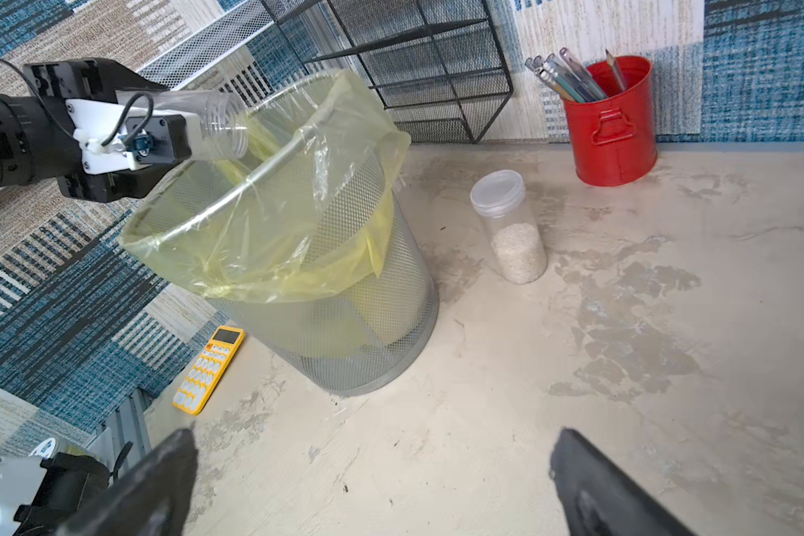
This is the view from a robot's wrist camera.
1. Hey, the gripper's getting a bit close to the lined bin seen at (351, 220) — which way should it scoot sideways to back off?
Right.
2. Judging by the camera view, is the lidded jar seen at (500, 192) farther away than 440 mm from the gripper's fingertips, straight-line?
No.
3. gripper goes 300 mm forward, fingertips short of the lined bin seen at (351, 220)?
No.
